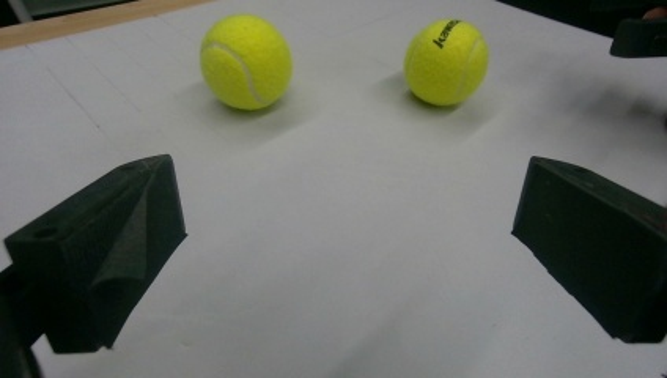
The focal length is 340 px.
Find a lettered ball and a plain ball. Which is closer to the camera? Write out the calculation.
Lettered ball: at (447, 62), depth ≈ 25.6 cm
Plain ball: at (246, 62), depth ≈ 22.8 cm
Comparison: 22.8 < 25.6
Closer to the camera: plain ball
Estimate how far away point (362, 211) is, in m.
0.21
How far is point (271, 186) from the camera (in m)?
0.22
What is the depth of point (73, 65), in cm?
29.6
